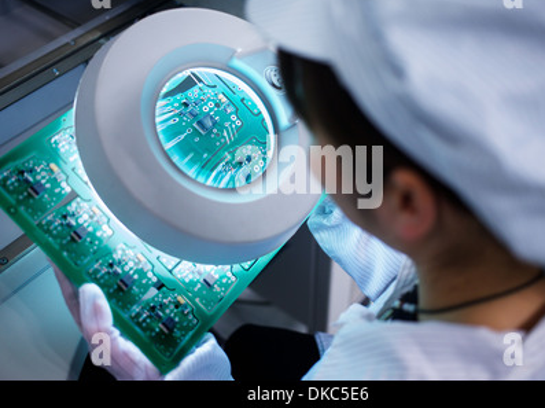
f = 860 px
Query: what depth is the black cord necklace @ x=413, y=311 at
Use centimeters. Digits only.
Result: 65.1
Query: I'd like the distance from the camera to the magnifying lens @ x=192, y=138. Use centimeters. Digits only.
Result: 69.7
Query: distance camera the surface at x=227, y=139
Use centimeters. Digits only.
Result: 71.5
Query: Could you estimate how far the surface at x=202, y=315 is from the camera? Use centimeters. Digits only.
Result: 68.5
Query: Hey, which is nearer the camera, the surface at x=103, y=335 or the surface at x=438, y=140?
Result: surface at x=438, y=140
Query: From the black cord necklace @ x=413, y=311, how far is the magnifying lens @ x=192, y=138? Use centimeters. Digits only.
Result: 22.4
